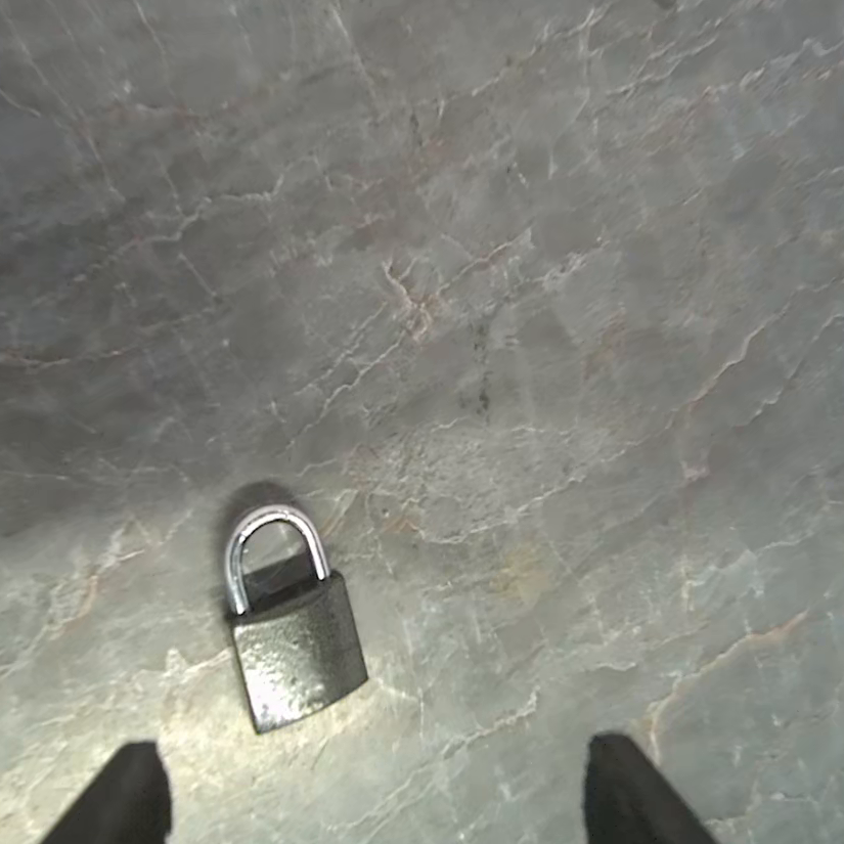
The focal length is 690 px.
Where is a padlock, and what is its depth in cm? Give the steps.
Pixel: (300, 653)
Edge pixels: (230, 627), (348, 598)
Size in pixels = sqrt((348 - 230)^2 + (627 - 598)^2) = 122 px
True size ≈ 3.1 cm
Depth = focal length * true size / size in pixels = 690 * 3.1 / 122 = 17.5 cm
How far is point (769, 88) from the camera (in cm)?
24.9
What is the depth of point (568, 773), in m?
0.219
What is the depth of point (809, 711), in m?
0.259
